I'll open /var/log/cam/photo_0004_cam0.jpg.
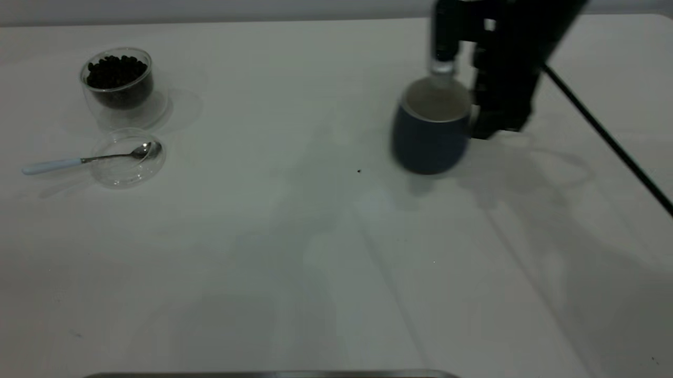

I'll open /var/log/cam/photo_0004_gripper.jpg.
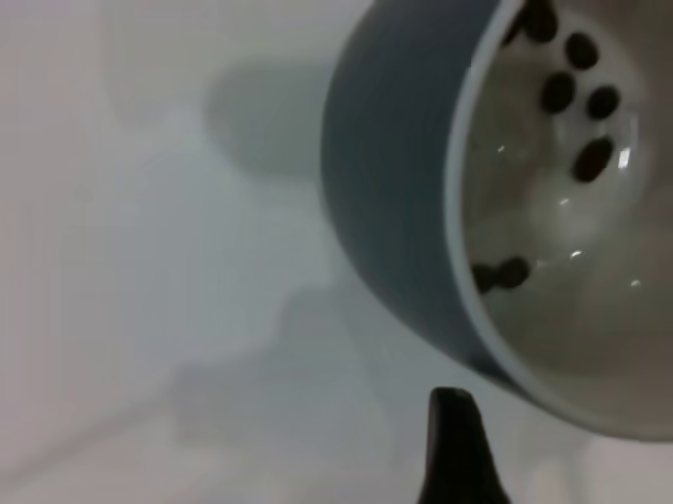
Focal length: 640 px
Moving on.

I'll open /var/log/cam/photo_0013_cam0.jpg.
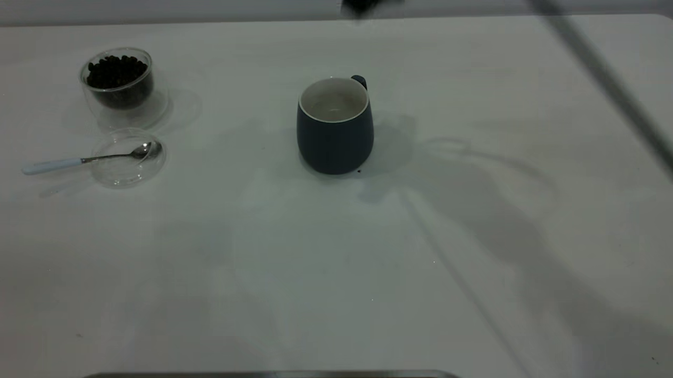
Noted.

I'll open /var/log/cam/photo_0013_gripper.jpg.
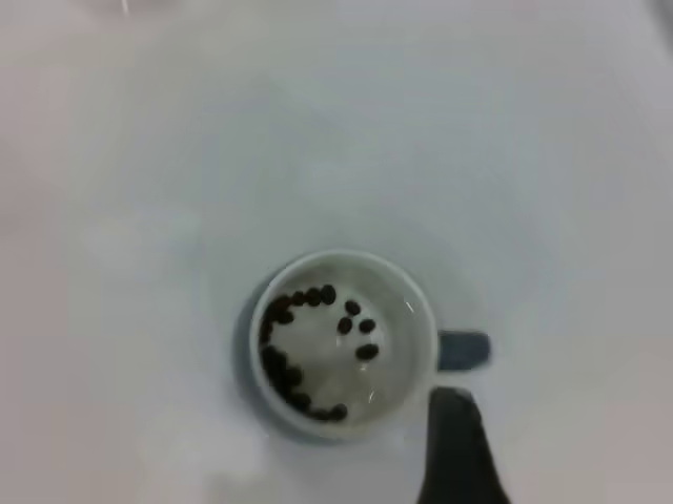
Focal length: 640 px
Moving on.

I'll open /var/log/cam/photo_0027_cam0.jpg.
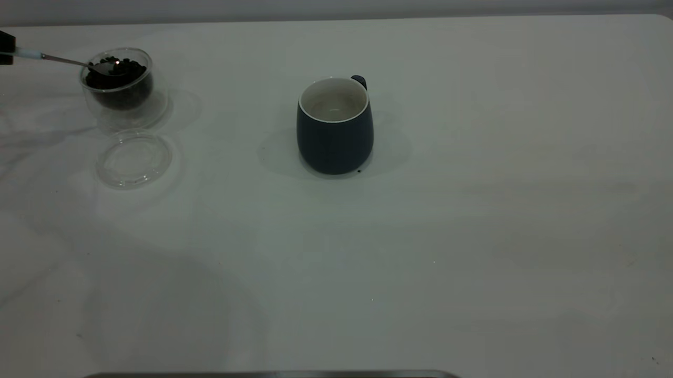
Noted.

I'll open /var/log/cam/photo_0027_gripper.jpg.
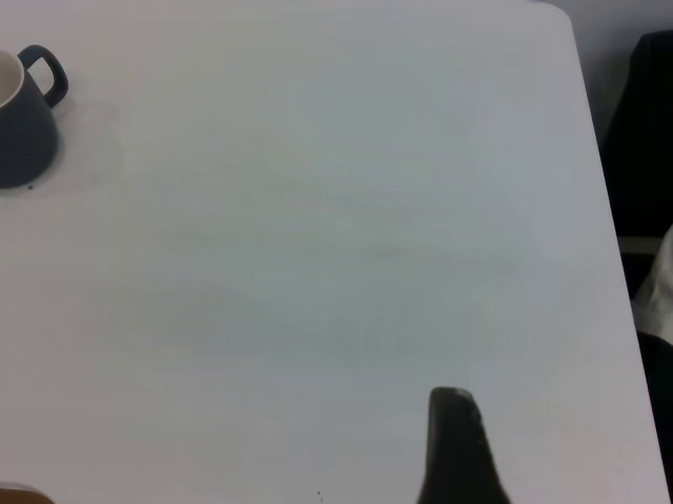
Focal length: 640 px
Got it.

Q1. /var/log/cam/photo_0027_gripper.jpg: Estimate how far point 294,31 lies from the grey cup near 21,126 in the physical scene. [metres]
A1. 0.293 meters

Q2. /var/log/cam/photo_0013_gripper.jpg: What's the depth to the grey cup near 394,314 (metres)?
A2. 0.352 meters

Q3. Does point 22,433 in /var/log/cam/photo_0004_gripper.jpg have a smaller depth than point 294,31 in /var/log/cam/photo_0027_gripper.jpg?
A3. yes

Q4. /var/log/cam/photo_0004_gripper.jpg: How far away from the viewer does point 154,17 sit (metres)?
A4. 0.158 meters

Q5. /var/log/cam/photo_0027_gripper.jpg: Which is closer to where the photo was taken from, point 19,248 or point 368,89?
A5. point 19,248

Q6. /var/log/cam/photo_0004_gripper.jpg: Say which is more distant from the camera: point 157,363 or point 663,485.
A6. point 663,485

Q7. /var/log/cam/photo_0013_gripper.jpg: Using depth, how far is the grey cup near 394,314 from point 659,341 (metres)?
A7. 0.158 meters

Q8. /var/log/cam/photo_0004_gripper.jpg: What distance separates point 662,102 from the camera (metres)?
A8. 0.178 meters

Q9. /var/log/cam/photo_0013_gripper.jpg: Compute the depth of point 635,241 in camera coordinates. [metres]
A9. 0.381 meters

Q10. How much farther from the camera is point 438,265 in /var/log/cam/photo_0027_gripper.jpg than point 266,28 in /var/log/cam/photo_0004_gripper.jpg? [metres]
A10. 0.376 meters

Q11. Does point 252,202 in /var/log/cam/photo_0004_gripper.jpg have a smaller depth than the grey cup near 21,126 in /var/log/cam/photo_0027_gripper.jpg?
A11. yes

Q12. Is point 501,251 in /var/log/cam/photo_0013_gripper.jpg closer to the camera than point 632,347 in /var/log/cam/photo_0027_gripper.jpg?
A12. yes

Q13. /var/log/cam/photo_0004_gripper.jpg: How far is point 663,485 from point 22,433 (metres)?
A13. 0.197 meters

